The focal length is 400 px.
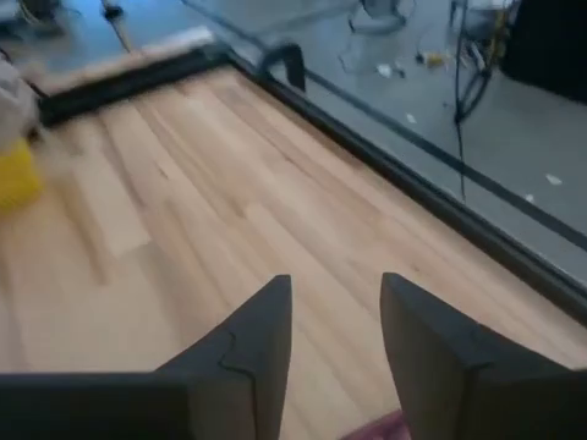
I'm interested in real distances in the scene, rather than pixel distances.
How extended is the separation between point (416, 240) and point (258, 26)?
3.220 metres

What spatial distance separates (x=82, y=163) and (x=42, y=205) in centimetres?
8.1

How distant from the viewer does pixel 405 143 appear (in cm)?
194.4

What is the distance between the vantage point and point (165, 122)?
1.895ft

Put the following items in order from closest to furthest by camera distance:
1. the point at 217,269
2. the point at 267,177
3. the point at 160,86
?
the point at 217,269 → the point at 267,177 → the point at 160,86

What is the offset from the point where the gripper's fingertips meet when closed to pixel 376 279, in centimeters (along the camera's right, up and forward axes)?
(6.3, -3.5, 25.6)

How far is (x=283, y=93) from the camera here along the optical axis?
0.588m

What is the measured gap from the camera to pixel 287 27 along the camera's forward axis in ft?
10.193

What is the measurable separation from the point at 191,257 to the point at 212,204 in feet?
0.250

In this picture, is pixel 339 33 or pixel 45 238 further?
pixel 339 33

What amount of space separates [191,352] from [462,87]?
2.550m

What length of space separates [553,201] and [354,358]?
1651 mm

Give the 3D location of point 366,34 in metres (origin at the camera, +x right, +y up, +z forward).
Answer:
(0.531, 1.349, 2.888)

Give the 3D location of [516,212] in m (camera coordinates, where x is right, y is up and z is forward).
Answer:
(0.897, 0.032, 1.573)

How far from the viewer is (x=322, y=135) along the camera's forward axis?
1.734 ft

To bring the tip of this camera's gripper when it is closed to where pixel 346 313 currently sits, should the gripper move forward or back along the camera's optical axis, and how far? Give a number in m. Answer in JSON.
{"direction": "forward", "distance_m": 0.234}

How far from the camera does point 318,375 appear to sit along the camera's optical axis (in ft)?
1.004

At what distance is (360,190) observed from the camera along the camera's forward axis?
449 millimetres

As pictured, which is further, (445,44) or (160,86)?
(445,44)

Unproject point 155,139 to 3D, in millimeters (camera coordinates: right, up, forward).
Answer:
(-187, 109, 546)

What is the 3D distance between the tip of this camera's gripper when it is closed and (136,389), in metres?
0.079

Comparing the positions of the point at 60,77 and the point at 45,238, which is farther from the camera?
the point at 60,77

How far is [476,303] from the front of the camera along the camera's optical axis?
339mm

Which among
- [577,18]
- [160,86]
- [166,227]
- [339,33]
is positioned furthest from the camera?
[339,33]

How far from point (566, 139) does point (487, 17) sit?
4.465ft

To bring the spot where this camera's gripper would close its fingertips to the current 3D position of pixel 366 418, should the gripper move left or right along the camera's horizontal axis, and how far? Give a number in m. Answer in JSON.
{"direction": "right", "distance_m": 0.040}

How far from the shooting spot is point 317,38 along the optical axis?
9.539ft
